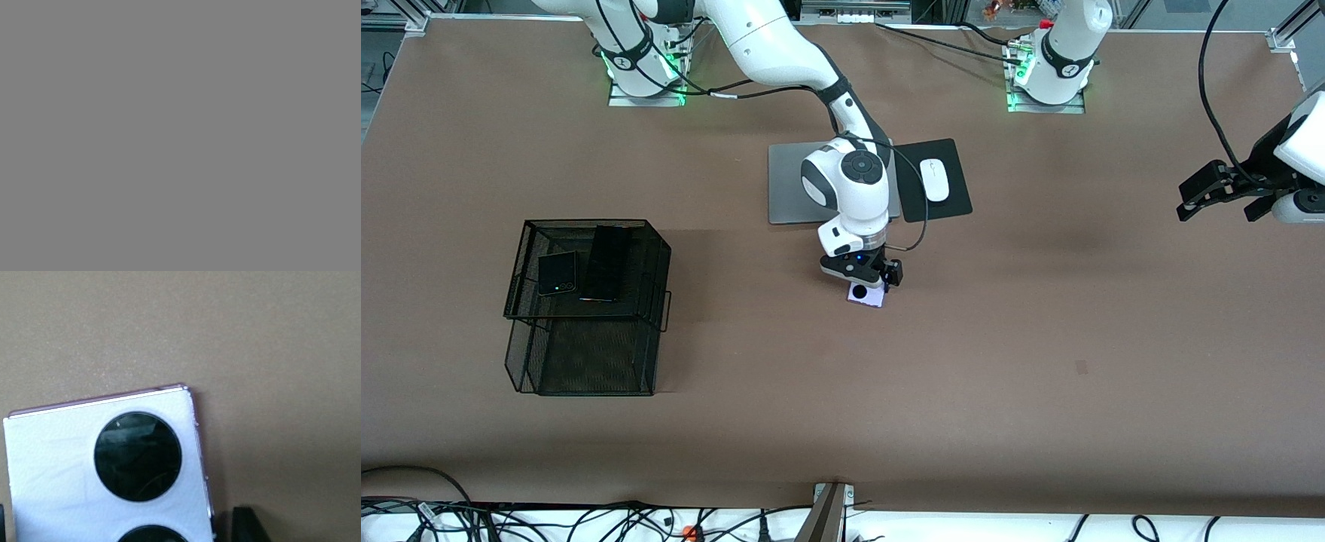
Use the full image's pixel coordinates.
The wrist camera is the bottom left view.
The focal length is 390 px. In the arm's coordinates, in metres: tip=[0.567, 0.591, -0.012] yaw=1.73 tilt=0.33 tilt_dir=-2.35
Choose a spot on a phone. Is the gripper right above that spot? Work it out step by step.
Phone: at (114, 505)
Going straight down, the gripper lands at: (121, 516)
Error right in the image: about 0.005 m
Error up in the image: about 0.009 m
Image right, in the arm's axes = (cos(yaw), sin(yaw)) = (cos(1.73), sin(1.73)) = (-0.159, 0.987)
Image up, in the arm's axes = (-sin(yaw), cos(yaw)) = (-0.987, -0.159)
Move = error right * image right + error up * image up = 0.005 * (-0.159, 0.987) + 0.009 * (-0.987, -0.159) = (-0.010, 0.004) m
New position = tip + move = (0.567, 0.591) + (-0.010, 0.004) = (0.557, 0.595) m
Length of the move = sqrt((-0.010)^2 + 0.004^2) = 0.011 m
Lined up (within 0.02 m)? 0.011 < 0.02, so yes
